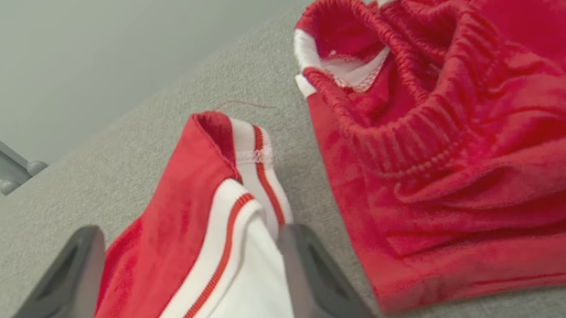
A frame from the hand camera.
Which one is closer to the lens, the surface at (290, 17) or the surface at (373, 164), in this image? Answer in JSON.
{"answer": "surface at (373, 164)"}
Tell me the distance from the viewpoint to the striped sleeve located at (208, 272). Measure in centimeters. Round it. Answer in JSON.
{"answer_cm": 15}
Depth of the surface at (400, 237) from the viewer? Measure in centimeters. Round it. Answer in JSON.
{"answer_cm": 15}
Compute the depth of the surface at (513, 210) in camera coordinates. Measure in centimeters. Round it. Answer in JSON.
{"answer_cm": 14}
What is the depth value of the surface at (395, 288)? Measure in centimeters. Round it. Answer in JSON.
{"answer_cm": 13}
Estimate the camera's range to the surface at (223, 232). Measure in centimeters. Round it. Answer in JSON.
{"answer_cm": 14}
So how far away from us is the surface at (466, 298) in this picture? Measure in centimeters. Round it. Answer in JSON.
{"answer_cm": 14}
